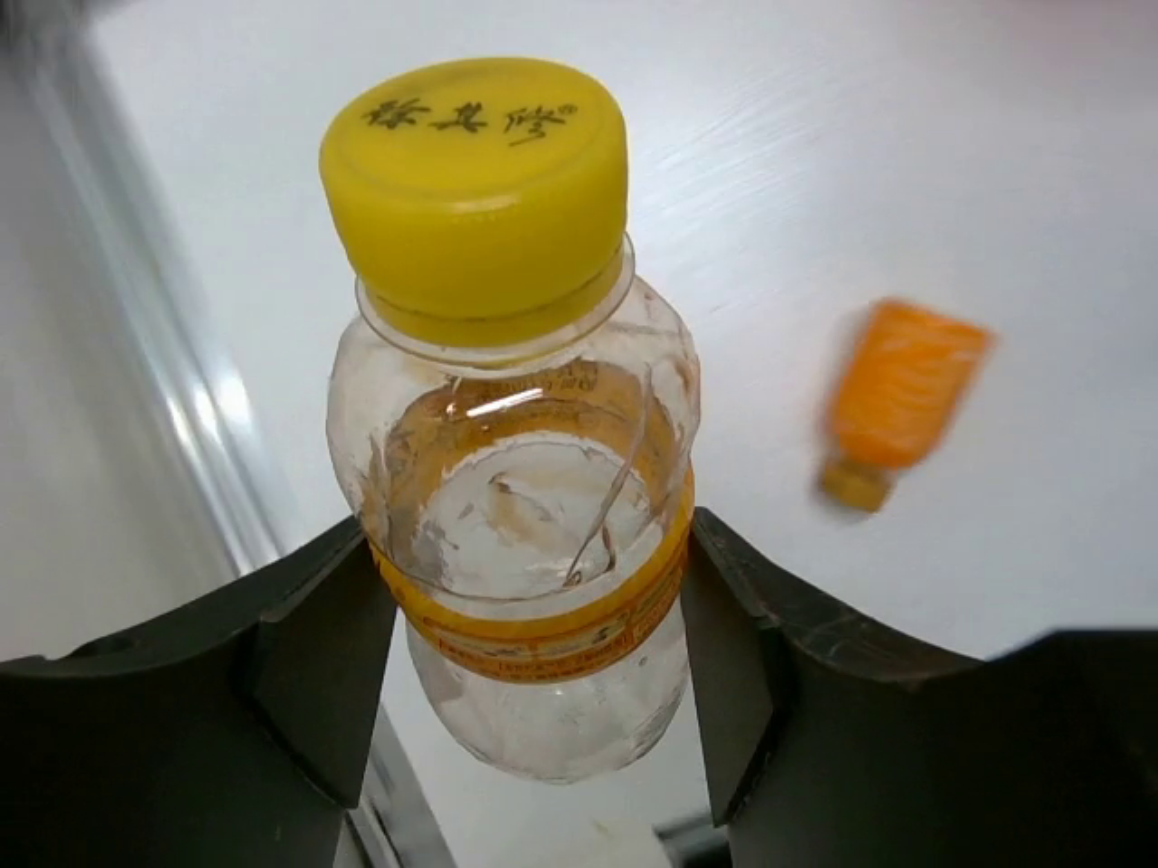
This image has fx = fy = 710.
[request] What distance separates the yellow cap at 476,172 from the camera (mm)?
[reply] Approximately 71mm.
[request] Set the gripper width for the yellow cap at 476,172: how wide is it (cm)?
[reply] Close to 3.1cm.
